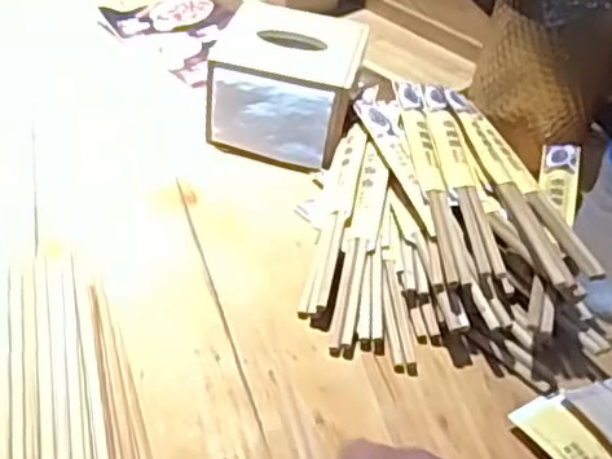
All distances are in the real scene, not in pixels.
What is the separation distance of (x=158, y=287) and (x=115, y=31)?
1.332 ft

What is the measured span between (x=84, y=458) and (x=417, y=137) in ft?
1.161

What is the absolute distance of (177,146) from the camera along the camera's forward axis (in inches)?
26.20

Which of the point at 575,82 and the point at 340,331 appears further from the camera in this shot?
the point at 575,82

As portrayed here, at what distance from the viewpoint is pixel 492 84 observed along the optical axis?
68.0 cm

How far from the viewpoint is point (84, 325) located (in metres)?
0.476

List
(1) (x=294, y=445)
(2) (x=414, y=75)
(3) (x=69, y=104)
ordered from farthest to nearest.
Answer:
1. (2) (x=414, y=75)
2. (3) (x=69, y=104)
3. (1) (x=294, y=445)

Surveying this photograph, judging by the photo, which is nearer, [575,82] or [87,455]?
[87,455]

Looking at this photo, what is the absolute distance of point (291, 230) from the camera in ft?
1.965

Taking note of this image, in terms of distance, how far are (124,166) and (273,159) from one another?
5.05 inches

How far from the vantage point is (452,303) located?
1.677 feet

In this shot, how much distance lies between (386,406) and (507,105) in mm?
316

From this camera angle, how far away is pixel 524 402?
48.7 centimetres

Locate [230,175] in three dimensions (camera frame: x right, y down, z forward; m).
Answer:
(-0.065, -0.047, 0.644)

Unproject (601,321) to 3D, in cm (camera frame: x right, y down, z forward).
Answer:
(21.5, 6.7, 55.8)

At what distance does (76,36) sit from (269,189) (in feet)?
1.091

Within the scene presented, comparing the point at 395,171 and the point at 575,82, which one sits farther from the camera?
the point at 575,82

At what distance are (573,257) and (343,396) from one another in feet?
0.632

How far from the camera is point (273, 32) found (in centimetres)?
66.3

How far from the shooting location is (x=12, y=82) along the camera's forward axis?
72.6 cm

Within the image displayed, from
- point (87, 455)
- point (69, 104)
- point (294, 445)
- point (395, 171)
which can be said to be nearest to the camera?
point (87, 455)

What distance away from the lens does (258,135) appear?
2.123ft

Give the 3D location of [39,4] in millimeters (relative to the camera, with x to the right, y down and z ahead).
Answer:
(-310, -262, 866)
